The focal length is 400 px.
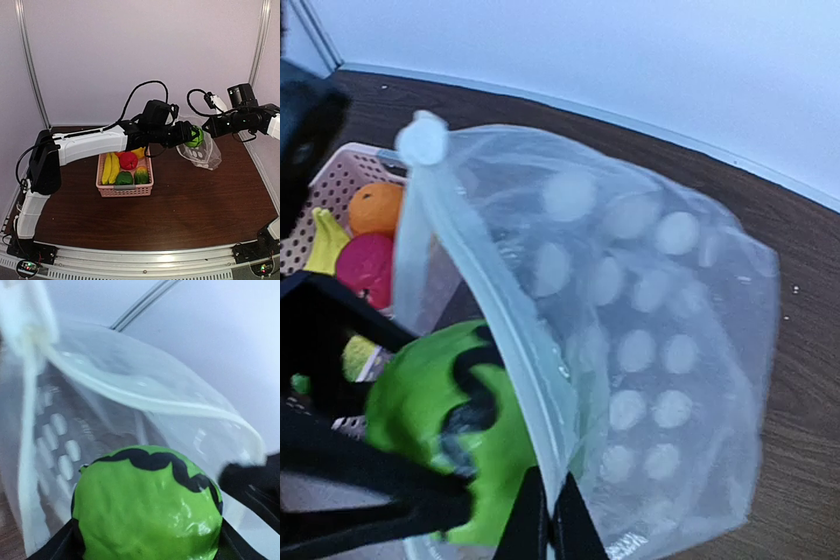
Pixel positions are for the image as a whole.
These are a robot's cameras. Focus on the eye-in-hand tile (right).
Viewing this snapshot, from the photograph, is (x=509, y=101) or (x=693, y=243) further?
(x=509, y=101)

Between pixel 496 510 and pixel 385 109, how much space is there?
62.8 centimetres

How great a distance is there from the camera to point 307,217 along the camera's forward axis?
39.2 centimetres

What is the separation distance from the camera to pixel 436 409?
9.6cm

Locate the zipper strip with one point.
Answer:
(496,327)

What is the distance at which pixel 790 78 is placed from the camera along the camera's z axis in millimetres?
328

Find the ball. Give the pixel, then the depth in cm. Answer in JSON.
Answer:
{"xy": [455, 420], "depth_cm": 9.5}

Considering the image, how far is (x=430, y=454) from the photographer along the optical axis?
92 mm

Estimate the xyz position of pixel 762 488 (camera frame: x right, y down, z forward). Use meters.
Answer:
(0.181, 0.184, 0.287)

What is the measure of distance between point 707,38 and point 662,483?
1.382 feet

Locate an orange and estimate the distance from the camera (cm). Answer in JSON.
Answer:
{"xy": [375, 208], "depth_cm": 37.7}

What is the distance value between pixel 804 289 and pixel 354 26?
822 mm

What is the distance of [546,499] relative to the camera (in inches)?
3.13

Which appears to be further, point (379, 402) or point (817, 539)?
point (817, 539)

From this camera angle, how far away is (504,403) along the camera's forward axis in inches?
3.95

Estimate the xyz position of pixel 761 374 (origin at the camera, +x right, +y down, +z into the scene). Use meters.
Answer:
(0.187, 0.088, 0.329)

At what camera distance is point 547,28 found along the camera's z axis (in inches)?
16.80

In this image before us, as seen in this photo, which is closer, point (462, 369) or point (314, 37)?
point (462, 369)

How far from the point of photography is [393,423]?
100 mm

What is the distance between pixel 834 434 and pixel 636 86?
0.446m
